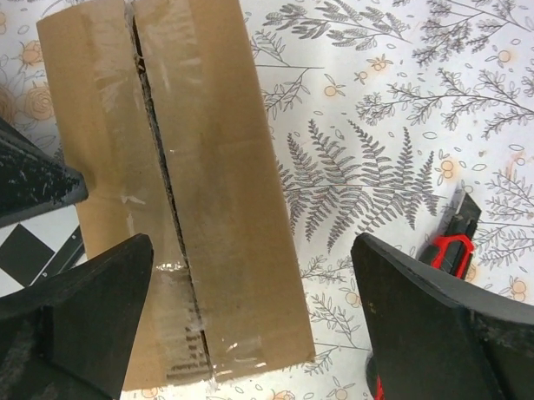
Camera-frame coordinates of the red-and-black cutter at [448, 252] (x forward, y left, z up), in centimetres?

(27.4, -14.3, -4.2)

